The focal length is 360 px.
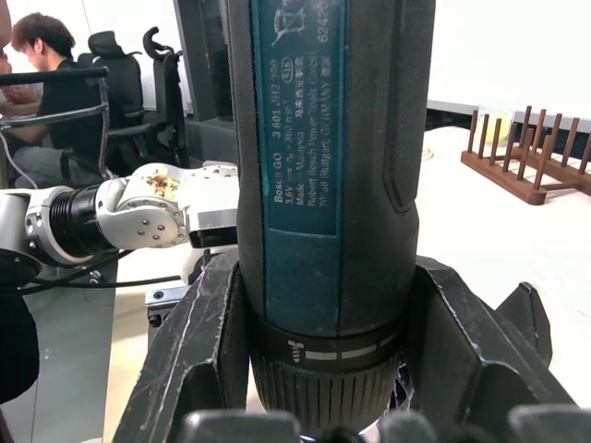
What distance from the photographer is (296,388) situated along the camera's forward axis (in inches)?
3.00

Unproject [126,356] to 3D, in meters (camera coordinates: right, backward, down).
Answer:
(-0.139, -0.295, 0.112)

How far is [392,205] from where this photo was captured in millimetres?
64

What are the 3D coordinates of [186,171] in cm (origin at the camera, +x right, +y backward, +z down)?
(-8.5, -28.4, -3.8)

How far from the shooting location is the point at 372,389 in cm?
7.7

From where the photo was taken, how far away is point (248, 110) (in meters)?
0.062

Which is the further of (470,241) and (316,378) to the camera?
(470,241)

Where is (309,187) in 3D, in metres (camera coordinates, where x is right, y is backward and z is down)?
(0.002, -0.061, -0.005)

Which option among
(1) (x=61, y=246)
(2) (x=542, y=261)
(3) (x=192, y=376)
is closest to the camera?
(3) (x=192, y=376)

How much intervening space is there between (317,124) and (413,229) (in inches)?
1.09

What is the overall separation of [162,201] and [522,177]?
0.514m

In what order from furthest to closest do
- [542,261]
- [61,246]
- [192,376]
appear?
[542,261]
[61,246]
[192,376]

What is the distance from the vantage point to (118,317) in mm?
337

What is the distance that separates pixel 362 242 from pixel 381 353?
0.027 metres

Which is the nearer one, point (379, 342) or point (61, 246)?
point (379, 342)

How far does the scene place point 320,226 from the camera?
0.203ft

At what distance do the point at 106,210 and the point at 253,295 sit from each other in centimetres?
23.0

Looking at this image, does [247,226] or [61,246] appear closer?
[247,226]

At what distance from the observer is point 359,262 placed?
64 mm

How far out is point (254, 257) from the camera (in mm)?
68

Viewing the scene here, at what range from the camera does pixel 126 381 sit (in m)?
0.274

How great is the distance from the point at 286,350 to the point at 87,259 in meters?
0.281

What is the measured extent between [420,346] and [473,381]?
18 millimetres
